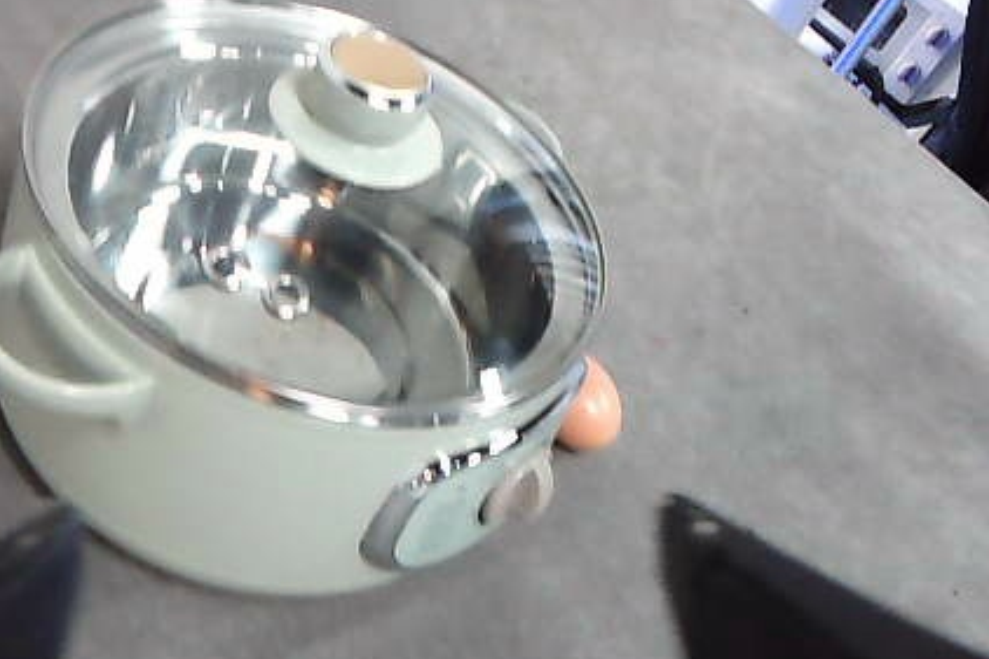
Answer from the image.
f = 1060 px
Which half of the photo would you search to find the part of the pot at (284, 306), right or left? Answer: Left.
If you faced the camera, which of your ears, right or left, would be farther from the pot at (284, 306)? Answer: Left.
